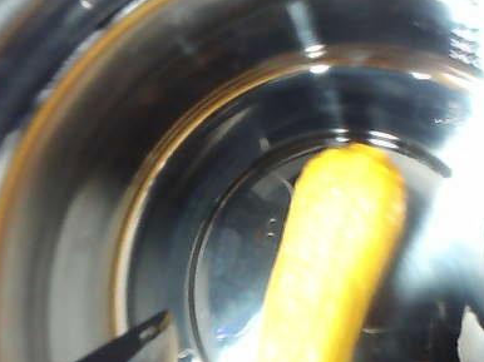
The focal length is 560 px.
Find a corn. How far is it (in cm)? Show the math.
Location: (346, 217)
Edges: (262, 317), (353, 343)
Size in the image = sqrt((353 - 262)^2 + (343 - 317)^2) = 95 px
Physical size: about 3.2 cm
Depth = focal length * physical size / size in the image = 560 * 3.2 / 95 = 18.9 cm
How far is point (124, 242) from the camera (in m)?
0.230
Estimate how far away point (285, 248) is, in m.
0.194
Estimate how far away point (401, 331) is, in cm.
24.1
